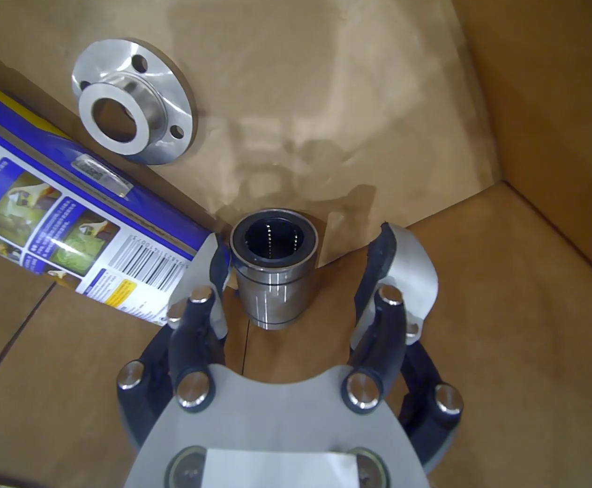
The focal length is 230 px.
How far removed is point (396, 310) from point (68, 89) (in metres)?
0.174

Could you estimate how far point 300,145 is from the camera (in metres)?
0.115

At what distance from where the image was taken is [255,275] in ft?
0.374

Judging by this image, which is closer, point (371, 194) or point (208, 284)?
point (208, 284)

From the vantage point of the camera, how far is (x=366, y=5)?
7.7cm

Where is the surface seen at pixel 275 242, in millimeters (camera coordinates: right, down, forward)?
(-13, -1, 136)

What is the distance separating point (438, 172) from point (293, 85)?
0.093 meters

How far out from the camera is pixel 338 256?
171mm

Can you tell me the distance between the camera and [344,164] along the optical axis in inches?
4.79

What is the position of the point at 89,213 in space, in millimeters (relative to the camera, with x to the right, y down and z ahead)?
(-91, -13, 91)

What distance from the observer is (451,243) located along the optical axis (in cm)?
13.1

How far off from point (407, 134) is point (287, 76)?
0.215 feet

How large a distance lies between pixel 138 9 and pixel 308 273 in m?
0.139

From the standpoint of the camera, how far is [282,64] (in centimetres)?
9.1

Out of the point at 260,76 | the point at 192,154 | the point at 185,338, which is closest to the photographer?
the point at 185,338

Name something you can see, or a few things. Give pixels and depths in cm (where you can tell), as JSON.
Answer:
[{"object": "flat glossy blue printed package", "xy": [90, 222], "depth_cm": 9.1}, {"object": "round machined metal flange", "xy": [132, 119]}]

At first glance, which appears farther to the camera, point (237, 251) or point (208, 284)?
point (237, 251)

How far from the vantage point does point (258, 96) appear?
9.9cm
